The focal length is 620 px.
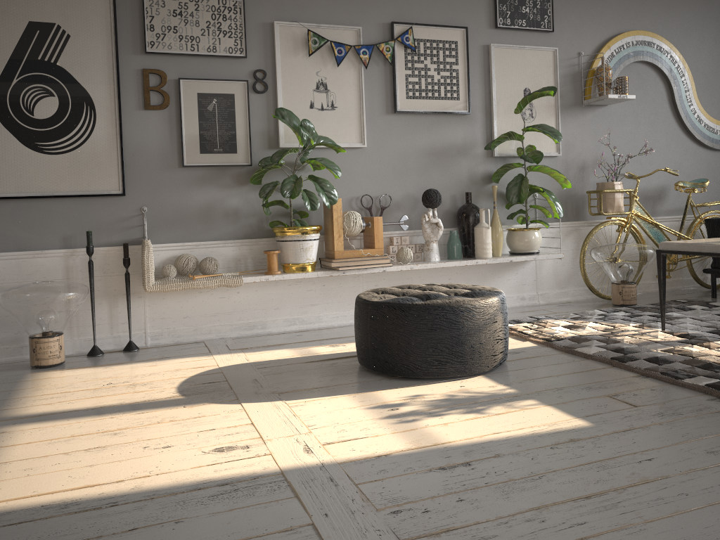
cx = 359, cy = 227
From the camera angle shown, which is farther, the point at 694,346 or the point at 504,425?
the point at 694,346

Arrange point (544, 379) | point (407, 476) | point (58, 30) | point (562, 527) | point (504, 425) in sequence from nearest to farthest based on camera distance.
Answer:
1. point (562, 527)
2. point (407, 476)
3. point (504, 425)
4. point (544, 379)
5. point (58, 30)

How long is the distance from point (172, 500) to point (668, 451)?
1.41 metres

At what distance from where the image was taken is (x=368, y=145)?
4144 millimetres

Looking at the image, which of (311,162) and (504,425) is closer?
(504,425)

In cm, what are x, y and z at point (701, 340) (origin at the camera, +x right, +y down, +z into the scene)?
(171, 57, 311)

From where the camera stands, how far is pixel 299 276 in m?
3.68

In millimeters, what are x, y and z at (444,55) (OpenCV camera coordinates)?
(582, -1188, 4306)

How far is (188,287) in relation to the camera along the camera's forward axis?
11.3ft

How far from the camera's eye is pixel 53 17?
3.46 m

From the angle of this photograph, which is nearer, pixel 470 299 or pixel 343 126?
pixel 470 299

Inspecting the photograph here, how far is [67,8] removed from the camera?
11.4 ft

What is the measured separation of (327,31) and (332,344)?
1991 mm

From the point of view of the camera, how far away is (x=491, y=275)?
448 cm

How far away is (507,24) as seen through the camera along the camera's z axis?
448 cm

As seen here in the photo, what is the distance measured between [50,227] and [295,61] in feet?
5.75

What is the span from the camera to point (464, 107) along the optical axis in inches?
172

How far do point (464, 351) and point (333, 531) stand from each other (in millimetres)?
1322

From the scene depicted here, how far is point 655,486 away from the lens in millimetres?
1611

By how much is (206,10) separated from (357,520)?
3160 mm

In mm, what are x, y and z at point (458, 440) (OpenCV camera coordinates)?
(312, 678, 1979)

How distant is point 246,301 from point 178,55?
1541mm

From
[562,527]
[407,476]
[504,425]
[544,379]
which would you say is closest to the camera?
[562,527]
